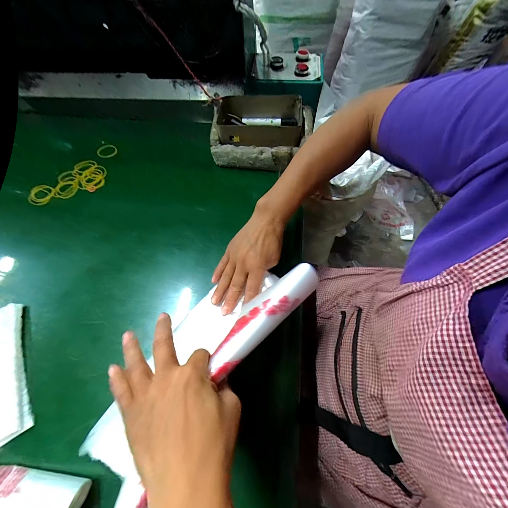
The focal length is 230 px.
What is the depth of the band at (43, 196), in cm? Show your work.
Edges: (28, 195), (54, 195)
Actual size across the view ≈ 5.4 cm
Size in pixels = 54 − 28 = 26 px
Depth = focal length × actual size / size in pixels = 230 × 5.4 / 26 = 47.8 cm
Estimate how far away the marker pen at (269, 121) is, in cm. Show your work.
Edges: (242, 121), (297, 121)
Actual size across the view ≈ 12.6 cm
Size in pixels = 297 − 242 = 55 px
Depth = focal length × actual size / size in pixels = 230 × 12.6 / 55 = 52.7 cm
